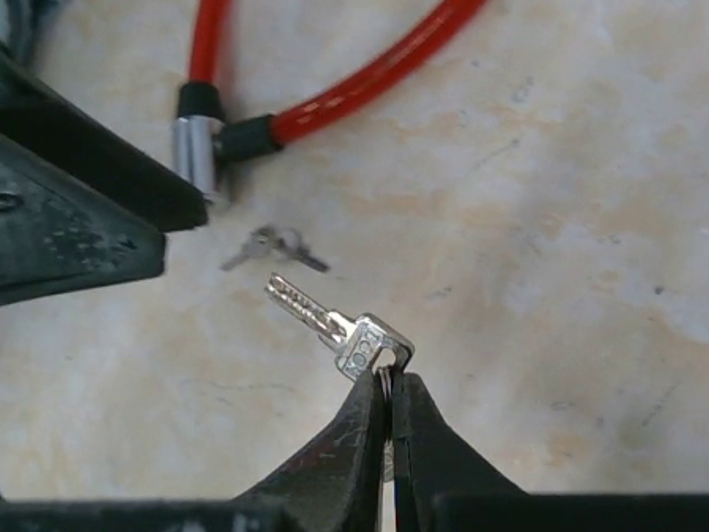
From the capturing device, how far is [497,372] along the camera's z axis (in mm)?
215

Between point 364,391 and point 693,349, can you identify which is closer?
point 364,391

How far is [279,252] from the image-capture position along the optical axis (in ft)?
0.91

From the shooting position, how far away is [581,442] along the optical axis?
19.5cm

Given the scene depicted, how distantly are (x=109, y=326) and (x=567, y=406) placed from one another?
0.788ft

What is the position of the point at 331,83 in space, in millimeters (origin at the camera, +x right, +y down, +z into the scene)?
(-10, -81, 283)

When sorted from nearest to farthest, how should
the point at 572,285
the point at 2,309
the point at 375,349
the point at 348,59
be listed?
the point at 375,349
the point at 572,285
the point at 348,59
the point at 2,309

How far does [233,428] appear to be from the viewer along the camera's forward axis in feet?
0.91

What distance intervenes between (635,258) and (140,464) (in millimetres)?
244

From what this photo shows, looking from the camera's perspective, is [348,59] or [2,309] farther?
[2,309]

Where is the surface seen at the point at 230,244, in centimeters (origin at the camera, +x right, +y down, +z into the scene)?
(-5.7, -1.0, 29.8)

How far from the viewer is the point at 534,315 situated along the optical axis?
21.2 centimetres

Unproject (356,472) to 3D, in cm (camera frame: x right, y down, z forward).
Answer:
(0.0, 2.9, 8.5)

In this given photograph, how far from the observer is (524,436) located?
0.20 metres

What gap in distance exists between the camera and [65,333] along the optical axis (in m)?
0.35

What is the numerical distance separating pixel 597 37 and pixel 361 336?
0.488ft

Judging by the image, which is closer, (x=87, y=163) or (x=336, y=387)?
(x=87, y=163)

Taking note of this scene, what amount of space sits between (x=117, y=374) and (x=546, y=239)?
0.23 meters

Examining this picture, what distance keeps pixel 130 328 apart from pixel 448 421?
18.3 centimetres

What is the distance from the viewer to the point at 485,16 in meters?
0.25

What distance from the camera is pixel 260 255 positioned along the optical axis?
284mm

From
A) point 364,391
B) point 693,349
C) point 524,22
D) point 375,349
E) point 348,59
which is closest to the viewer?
point 364,391

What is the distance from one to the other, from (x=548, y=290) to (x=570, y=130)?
0.191 feet
